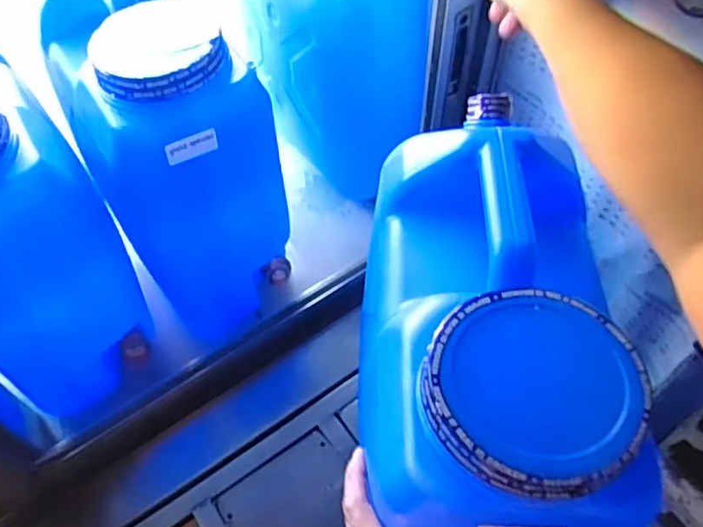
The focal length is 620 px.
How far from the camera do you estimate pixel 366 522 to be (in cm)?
44.9

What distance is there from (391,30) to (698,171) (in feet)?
1.725

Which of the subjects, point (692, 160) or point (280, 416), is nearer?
point (692, 160)

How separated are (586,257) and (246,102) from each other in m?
0.342

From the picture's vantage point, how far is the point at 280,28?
32.51 inches

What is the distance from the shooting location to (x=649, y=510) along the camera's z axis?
0.377 meters

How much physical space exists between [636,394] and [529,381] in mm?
55

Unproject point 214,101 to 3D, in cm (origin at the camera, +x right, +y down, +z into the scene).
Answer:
(-12.8, -15.0, 56.1)

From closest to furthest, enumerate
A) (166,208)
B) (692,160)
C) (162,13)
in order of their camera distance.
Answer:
(692,160), (162,13), (166,208)

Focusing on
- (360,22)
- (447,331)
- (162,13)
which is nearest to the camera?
(447,331)

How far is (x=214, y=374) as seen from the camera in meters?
0.810

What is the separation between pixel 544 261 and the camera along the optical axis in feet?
1.583

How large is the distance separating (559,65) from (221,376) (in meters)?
0.592

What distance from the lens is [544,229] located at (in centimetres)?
48.5

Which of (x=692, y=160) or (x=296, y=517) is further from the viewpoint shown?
(x=296, y=517)

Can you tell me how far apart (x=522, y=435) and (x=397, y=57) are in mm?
563

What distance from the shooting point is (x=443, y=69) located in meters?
0.647

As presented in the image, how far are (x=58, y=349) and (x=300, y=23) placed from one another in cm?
49.9

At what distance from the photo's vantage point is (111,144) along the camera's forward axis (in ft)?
1.841

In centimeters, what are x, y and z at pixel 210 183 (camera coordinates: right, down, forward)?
(-14.6, -8.2, 62.0)

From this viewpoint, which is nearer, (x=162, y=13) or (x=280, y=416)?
(x=162, y=13)

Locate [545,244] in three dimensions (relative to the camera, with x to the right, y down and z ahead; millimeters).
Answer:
(148, -15, 483)

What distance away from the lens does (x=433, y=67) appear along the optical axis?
2.116 ft
